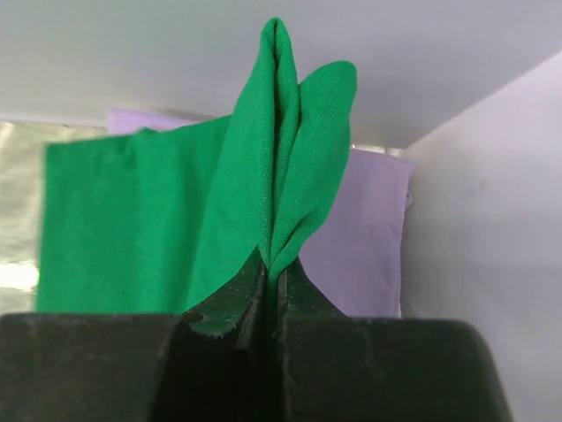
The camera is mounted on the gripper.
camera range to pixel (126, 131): 24.6 centimetres
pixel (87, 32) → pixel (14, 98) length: 12.7 centimetres
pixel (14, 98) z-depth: 26.5 centimetres
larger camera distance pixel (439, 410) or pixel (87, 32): pixel (87, 32)
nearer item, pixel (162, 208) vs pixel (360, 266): pixel (162, 208)
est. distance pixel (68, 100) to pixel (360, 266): 26.1 centimetres
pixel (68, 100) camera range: 26.7 centimetres
